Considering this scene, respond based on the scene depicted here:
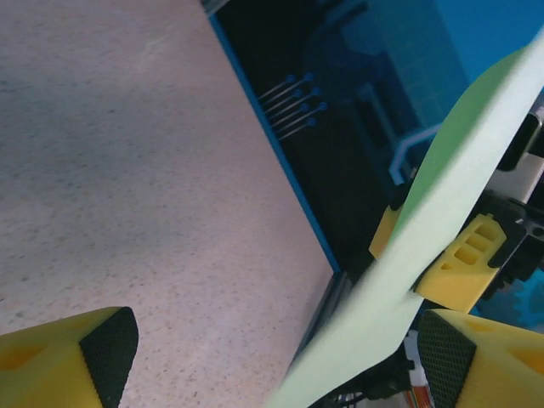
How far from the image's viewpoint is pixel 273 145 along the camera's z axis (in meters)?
0.787

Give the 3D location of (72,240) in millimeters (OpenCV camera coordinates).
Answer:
(-179, 33, 295)

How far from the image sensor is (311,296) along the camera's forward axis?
0.638 metres

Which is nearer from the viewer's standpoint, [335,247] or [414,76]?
[414,76]

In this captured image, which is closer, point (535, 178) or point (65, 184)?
point (535, 178)

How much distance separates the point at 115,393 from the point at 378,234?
0.548 ft

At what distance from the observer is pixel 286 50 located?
0.760 metres

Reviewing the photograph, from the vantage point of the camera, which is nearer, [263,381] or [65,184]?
[65,184]

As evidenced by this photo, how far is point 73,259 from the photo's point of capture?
0.289 m

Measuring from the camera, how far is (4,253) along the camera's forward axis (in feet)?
0.812

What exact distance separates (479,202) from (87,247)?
320 mm

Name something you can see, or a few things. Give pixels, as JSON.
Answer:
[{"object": "paper", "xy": [442, 205]}]

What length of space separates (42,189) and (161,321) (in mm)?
168

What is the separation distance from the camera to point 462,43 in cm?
63.3

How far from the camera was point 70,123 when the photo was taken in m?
0.338

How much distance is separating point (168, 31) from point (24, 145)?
0.375 metres

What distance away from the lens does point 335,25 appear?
70.8cm

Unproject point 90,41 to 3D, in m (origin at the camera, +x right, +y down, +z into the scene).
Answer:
(-0.225, -0.201, 0.405)
